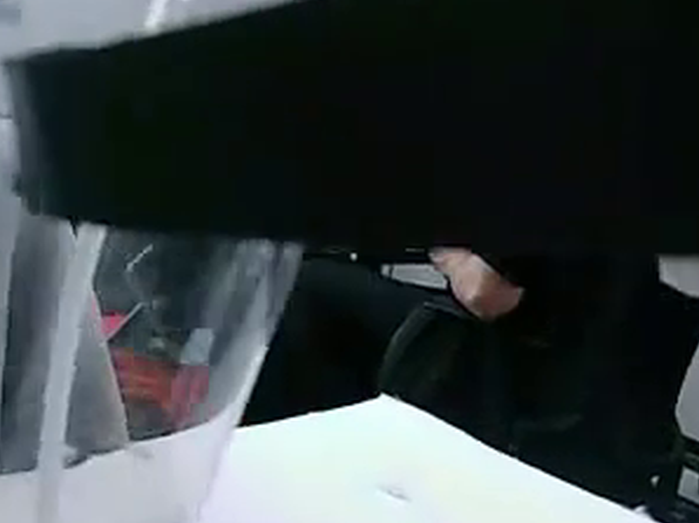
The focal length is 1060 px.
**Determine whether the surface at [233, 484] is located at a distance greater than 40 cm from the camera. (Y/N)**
Y.

